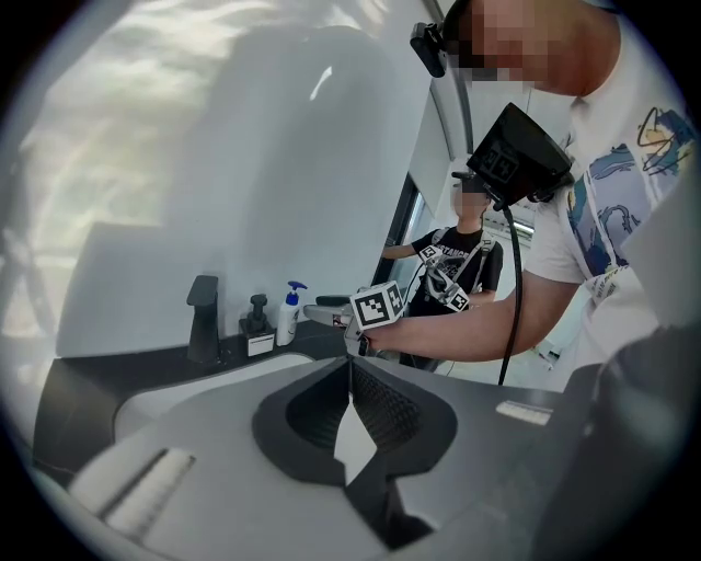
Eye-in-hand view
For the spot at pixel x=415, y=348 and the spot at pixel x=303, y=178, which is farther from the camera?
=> spot at pixel x=303, y=178
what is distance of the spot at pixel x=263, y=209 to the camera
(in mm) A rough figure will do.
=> 318
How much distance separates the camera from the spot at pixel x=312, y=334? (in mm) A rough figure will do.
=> 492
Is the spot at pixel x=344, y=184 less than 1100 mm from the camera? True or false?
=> true
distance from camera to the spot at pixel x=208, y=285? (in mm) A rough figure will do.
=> 225
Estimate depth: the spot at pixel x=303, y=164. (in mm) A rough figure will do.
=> 340
